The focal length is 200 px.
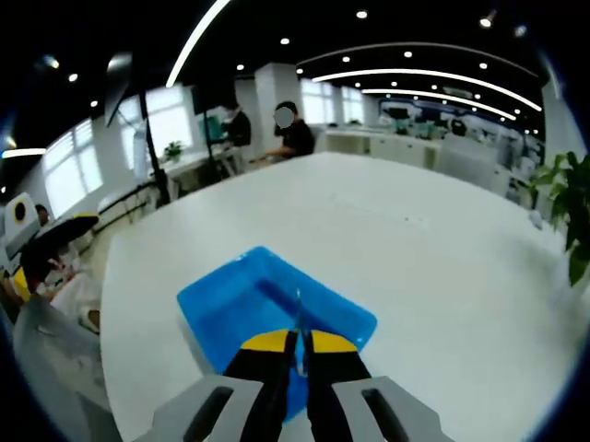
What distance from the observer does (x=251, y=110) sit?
3583 millimetres

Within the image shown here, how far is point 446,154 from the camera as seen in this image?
3.157 feet

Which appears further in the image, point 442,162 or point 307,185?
point 442,162

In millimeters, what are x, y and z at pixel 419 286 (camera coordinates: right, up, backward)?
(167, -70, -223)

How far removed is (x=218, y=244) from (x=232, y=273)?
15.1 centimetres

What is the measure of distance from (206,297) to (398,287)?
24.4 cm

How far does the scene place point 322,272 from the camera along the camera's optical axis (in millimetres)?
272

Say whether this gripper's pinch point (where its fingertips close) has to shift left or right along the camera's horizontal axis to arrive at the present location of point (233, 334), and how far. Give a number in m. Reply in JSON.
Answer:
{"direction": "left", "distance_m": 0.075}

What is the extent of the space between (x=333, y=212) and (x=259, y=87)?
3.976 m

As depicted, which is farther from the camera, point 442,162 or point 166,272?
point 442,162

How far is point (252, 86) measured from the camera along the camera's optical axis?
131.14 inches

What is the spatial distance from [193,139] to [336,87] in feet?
13.651

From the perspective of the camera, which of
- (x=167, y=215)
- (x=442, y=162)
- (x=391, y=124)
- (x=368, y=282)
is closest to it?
(x=368, y=282)

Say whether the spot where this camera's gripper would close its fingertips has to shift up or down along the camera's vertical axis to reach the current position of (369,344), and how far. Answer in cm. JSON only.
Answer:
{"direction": "down", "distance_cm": 5.2}

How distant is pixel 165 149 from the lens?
2206 millimetres

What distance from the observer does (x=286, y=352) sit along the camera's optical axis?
0.249ft

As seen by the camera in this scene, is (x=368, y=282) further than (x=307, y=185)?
No

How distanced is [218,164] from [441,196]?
7.284 ft

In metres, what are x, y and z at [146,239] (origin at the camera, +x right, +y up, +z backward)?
(-0.401, -0.011, -0.405)

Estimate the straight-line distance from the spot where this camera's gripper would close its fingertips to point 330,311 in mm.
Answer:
60

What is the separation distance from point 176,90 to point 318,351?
4406 mm

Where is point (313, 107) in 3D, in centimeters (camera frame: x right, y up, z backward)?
(42.5, 333.8, -427.0)

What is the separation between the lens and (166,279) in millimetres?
276

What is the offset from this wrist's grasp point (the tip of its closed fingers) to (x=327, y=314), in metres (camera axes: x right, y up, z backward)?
(0.026, -0.017, -0.058)

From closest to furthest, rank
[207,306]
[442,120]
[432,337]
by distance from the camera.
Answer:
[432,337] → [207,306] → [442,120]

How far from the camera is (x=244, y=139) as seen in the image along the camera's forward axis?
7.061 ft

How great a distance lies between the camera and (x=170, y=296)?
243 mm
